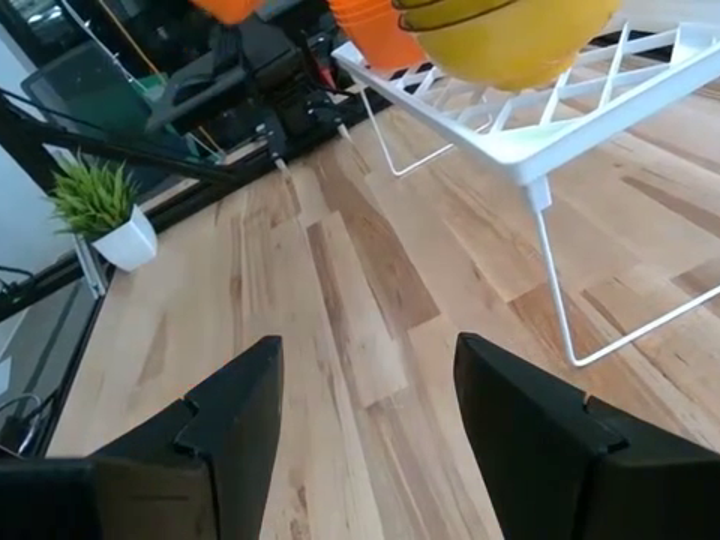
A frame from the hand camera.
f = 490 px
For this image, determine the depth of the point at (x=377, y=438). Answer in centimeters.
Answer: Close to 32.1 cm.
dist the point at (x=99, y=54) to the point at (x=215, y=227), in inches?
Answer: Straight line: 93.4 in.
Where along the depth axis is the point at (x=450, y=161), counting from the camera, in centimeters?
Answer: Roughly 54.6 cm from the viewpoint.
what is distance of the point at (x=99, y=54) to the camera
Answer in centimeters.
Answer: Around 246.5 cm.
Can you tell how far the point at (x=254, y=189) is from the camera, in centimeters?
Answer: The depth is 73.8 cm.
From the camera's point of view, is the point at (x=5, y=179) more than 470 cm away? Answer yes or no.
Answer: No
